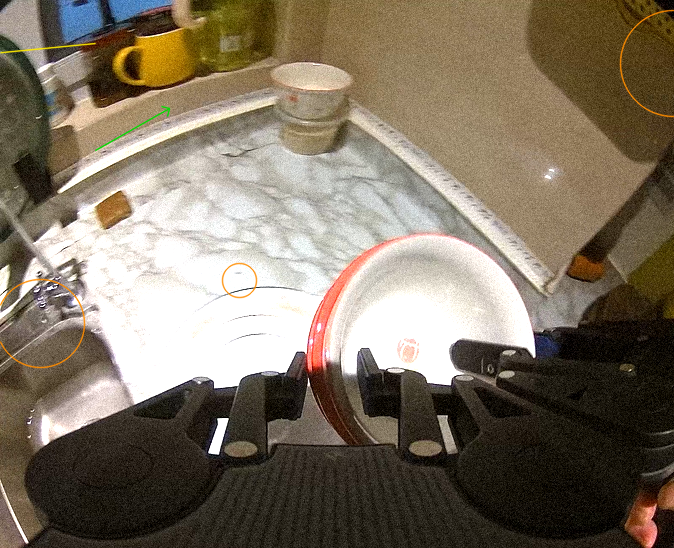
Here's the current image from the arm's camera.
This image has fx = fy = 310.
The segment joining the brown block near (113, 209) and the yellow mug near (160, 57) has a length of 0.21 m.
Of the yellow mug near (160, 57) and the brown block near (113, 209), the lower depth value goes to the yellow mug.
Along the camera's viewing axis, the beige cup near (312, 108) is 0.38 m out.
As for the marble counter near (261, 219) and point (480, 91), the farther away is the marble counter near (261, 219).
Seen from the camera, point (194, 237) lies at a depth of 0.35 m.
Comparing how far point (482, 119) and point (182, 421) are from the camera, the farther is point (482, 119).
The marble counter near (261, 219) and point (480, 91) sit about 0.31 m from each other.
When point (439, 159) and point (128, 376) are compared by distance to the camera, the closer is point (128, 376).
